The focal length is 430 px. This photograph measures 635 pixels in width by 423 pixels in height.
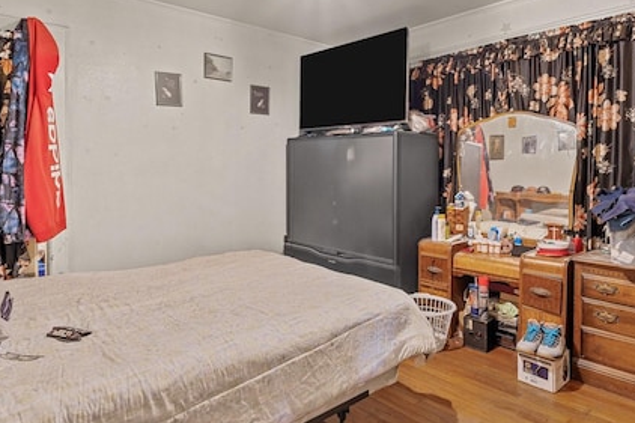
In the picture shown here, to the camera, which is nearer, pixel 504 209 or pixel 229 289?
pixel 229 289

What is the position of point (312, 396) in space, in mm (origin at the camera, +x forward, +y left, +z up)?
(1722, 16, -698)

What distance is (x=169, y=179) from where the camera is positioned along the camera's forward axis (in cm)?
344

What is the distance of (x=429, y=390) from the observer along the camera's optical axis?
8.41ft

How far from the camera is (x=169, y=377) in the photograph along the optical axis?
1.41 meters

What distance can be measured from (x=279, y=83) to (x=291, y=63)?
0.84 ft

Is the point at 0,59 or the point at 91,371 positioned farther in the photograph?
the point at 0,59

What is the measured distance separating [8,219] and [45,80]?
2.84ft

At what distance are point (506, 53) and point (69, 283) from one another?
3.22 metres

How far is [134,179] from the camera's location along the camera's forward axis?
3.26 m

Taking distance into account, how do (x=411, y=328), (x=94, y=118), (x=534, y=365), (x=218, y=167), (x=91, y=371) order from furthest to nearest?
(x=218, y=167) → (x=94, y=118) → (x=534, y=365) → (x=411, y=328) → (x=91, y=371)

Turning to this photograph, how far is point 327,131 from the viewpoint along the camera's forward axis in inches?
155

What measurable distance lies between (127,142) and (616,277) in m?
3.33

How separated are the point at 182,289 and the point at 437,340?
132 centimetres

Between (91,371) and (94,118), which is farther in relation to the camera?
(94,118)

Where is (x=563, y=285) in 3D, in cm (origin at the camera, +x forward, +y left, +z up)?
(259, -149, -43)

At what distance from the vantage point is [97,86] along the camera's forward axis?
301 cm

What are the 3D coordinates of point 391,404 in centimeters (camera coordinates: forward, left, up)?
(243, -41, -103)

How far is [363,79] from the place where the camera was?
3481 mm

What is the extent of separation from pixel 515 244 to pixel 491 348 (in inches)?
29.9

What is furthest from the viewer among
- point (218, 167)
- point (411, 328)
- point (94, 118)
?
point (218, 167)

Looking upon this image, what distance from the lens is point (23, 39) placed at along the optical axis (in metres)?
2.60

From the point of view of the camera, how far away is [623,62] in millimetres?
2561
